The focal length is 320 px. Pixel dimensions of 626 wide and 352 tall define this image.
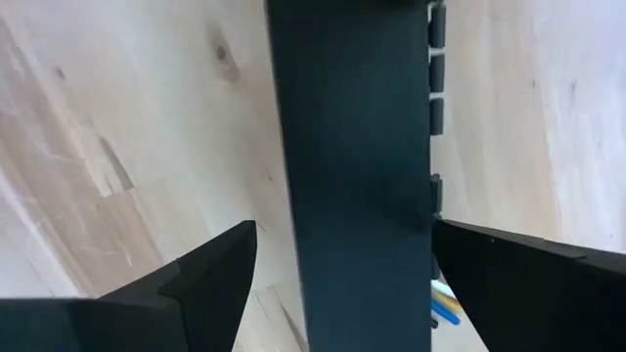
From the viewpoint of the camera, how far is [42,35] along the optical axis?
139mm

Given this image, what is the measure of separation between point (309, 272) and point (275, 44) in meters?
0.08

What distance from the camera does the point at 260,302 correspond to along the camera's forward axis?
0.18 metres

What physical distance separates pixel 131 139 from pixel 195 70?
0.05 m

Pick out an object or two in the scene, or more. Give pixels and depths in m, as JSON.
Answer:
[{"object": "duct", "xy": [353, 147], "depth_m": 0.104}]

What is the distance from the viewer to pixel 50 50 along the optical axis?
0.14 metres

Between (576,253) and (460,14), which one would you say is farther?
(460,14)

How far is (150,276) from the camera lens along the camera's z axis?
6.7 cm

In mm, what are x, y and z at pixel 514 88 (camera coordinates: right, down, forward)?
(96, -43, 151)

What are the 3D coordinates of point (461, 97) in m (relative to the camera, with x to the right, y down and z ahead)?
(0.070, -0.039, 0.151)

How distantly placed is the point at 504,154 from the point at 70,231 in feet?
0.74

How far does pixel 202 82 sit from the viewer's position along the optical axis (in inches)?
5.75

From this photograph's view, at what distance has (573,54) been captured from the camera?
5.79 inches

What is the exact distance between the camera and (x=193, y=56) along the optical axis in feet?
0.47

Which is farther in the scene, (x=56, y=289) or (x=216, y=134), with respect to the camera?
(x=56, y=289)

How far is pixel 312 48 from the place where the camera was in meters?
0.10

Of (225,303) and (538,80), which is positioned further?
(538,80)

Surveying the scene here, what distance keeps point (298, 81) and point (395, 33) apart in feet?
0.11
